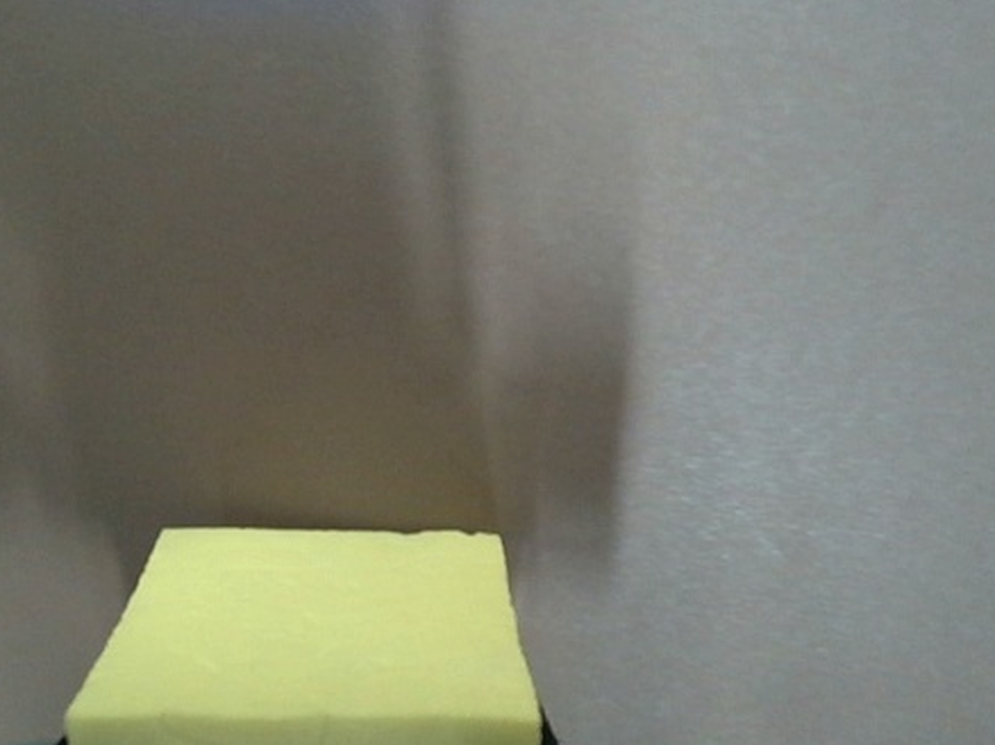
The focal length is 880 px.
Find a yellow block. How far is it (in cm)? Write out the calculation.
Location: (305, 739)
Opposite edges: (67, 730), (539, 730)
Apparent size = 539 - 67 = 472 px
True size ≈ 5.8 cm
Distance from the camera = focal length · true size / apparent size = 880 · 5.8 / 472 = 10.8 cm
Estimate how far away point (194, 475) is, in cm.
16.8
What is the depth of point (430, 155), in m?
0.15
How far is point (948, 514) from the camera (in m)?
0.15
